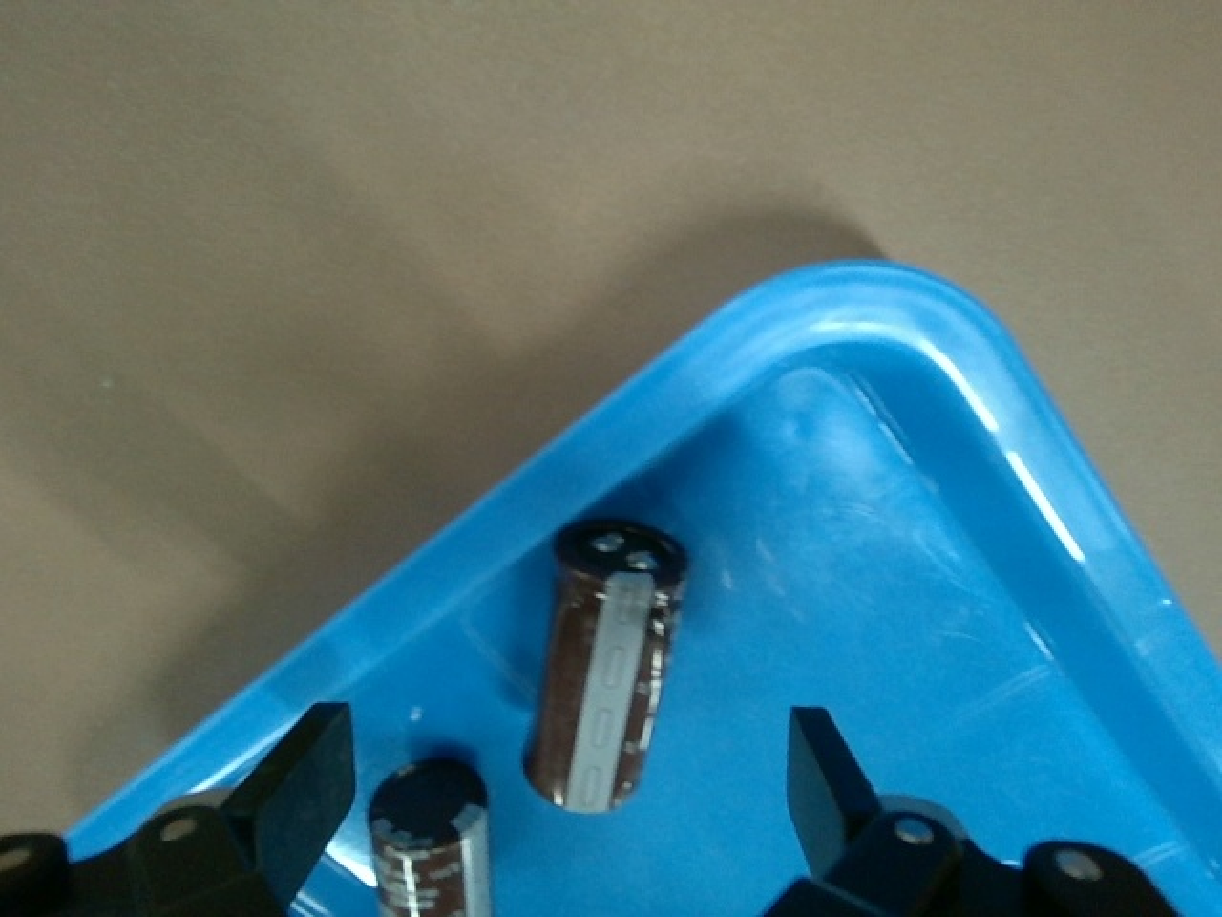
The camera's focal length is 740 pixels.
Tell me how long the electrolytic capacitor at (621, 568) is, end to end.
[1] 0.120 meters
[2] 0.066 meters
[2]
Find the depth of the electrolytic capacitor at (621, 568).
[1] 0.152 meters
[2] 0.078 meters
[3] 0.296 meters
[1]
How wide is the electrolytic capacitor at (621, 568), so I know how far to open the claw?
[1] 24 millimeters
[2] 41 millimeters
[1]
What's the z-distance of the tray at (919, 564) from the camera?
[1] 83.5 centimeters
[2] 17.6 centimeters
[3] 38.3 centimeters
[2]
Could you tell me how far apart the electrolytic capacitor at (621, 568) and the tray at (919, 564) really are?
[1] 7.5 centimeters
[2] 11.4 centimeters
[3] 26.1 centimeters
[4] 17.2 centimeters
[1]
